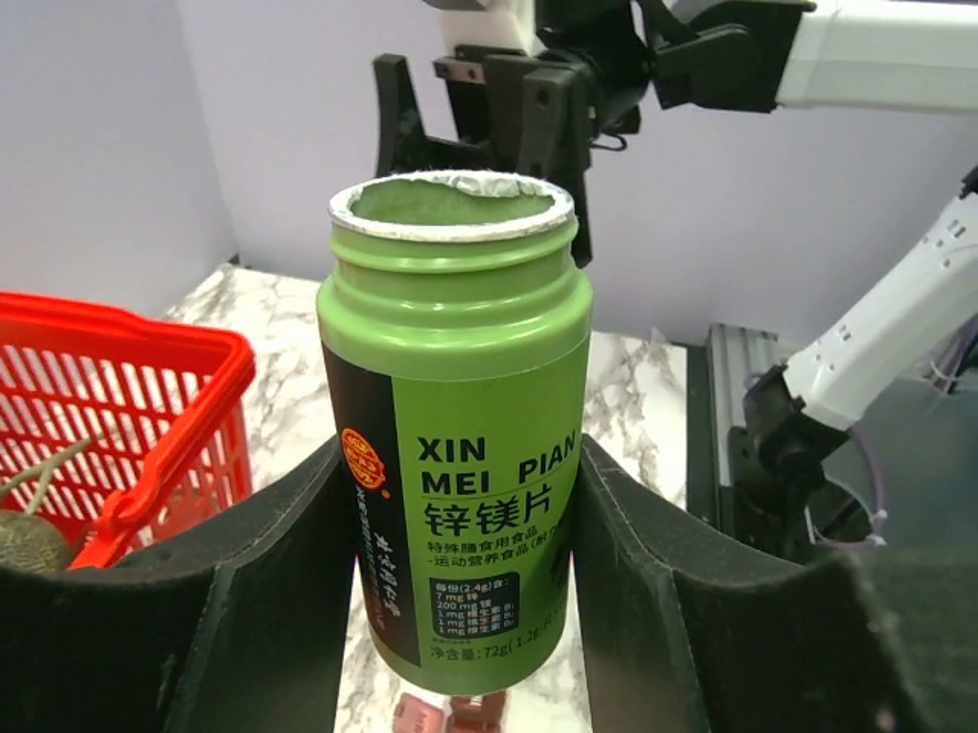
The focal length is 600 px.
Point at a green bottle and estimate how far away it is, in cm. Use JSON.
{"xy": [453, 304], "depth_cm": 8.8}
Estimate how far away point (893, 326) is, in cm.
44.7
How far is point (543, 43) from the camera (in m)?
0.326
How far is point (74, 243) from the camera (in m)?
0.662
